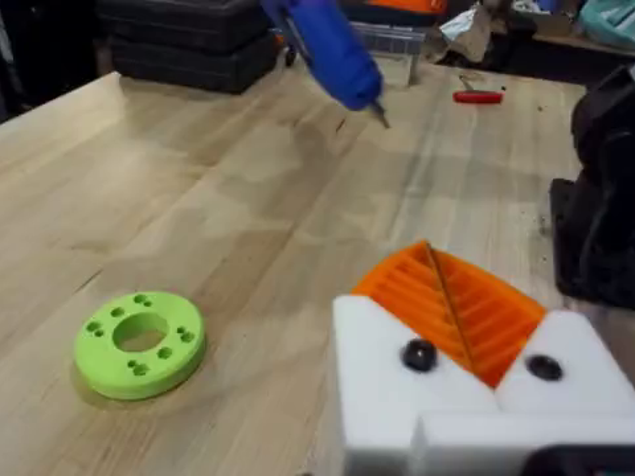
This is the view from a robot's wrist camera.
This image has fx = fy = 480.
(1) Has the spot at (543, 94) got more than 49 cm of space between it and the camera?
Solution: Yes.
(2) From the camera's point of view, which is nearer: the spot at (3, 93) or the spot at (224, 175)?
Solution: The spot at (224, 175).
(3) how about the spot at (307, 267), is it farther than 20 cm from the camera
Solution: Yes.
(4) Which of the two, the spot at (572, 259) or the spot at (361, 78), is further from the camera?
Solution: The spot at (572, 259).
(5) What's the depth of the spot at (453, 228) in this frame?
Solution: 49.9 cm.
